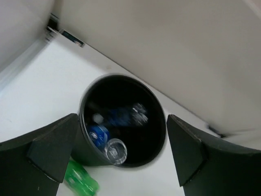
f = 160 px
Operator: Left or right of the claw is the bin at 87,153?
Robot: left
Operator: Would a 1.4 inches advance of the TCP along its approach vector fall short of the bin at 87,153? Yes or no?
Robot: yes
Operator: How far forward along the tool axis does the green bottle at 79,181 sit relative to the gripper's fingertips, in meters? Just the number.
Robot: 0.024
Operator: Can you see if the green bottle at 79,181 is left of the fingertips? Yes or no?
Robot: yes
